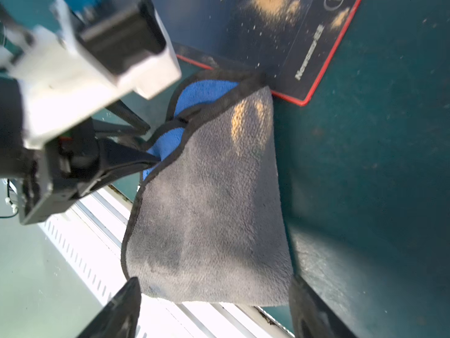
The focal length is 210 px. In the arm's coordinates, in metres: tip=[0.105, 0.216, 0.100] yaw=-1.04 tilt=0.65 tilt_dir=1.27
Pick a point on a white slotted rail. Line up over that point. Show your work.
White slotted rail: pixel (103, 237)
Going straight down, the gripper lands at: (249, 251)
Error right in the picture: about -0.204 m
Error up in the picture: about -0.025 m, after correcting for the viewing angle (in raw pixels, the point is above the landing spot)
Picture right, in the arm's axes = (cos(yaw), sin(yaw)) = (cos(-1.04), sin(-1.04)) = (0.506, -0.862)
Picture up, in the arm's axes = (-sin(yaw), cos(yaw)) = (0.862, 0.506)
Move = error right * picture right + error up * picture up = -0.204 * (0.506, -0.862) + (-0.025) * (0.862, 0.506) = (-0.125, 0.163) m
Target = tip + move = (0.105, 0.216) + (-0.125, 0.163) = (-0.020, 0.379) m
Length of the move = sqrt((-0.125)^2 + 0.163^2) = 0.205 m
Lined up before the move (within 0.02 m)? 0.205 >= 0.02, so no
